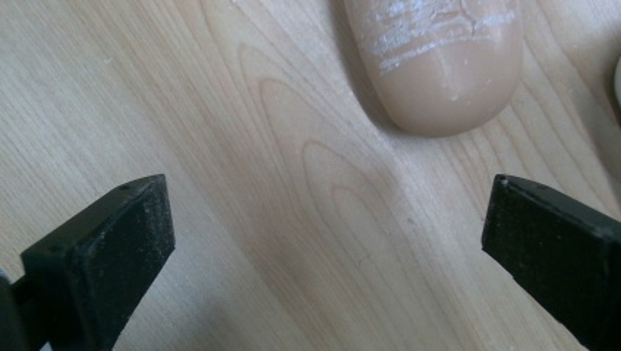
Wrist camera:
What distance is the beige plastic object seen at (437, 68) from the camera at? Roughly 103 millimetres.
